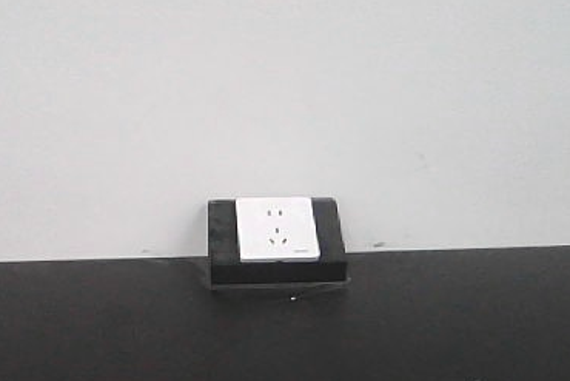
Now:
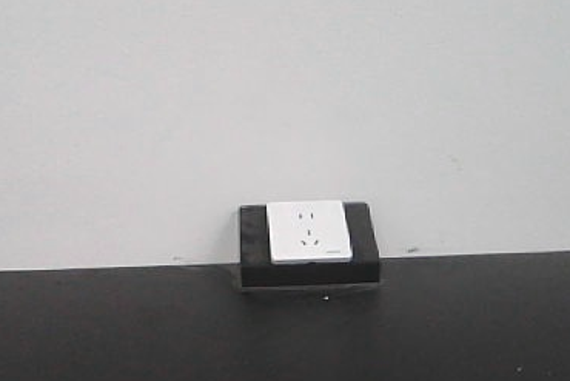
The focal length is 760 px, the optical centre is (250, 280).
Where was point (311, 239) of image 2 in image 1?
[280, 238]
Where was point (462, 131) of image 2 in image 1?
[430, 129]
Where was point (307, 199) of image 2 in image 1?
[276, 196]
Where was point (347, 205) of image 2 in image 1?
[315, 202]
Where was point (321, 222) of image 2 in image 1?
[289, 220]
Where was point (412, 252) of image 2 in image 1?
[377, 246]
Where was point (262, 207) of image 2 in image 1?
[231, 202]
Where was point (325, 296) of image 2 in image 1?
[293, 296]
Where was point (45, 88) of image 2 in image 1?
[10, 80]
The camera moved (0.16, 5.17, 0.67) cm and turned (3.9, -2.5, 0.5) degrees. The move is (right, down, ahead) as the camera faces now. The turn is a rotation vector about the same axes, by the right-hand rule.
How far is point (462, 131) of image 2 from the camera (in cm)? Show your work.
In image 1: (430, 129)
Lens distortion: small
Without the rotation = (430, 129) rotated by (-3.9, 2.5, -0.5) degrees = (462, 179)
Parallax in y = 179 - 131 = 48 px
Pixels from centre = 179 - 280 = -101 px
Depth = (focal length * move down - pixels from centre * move ahead) / parallax = (760 * 5.17 - (-101) * 0.67) / 48 = (3929.2 - (-67.67)) / 48 = 3996.87 / 48 = 83.3 cm
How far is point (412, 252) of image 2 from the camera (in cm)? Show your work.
In image 1: (377, 246)
Lens distortion: small
Without the rotation = (377, 246) rotated by (-3.9, 2.5, -0.5) degrees = (411, 296)
Parallax in y = 296 - 252 = 44 px
Pixels from centre = 296 - 280 = 16 px
Depth = (focal length * move down - pixels from centre * move ahead) / parallax = (760 * 5.17 - 16 * 0.67) / 44 = (3929.2 - 10.72) / 44 = 3918.48 / 44 = 89.1 cm
